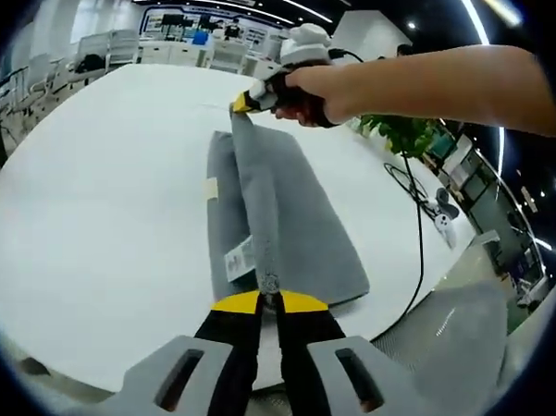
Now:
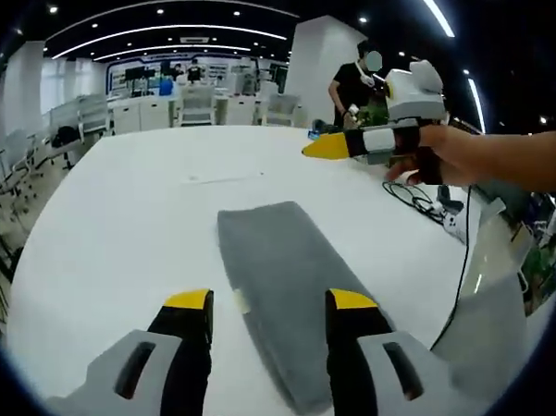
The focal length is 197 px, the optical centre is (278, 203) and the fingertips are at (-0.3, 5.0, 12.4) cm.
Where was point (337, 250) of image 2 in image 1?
[324, 189]
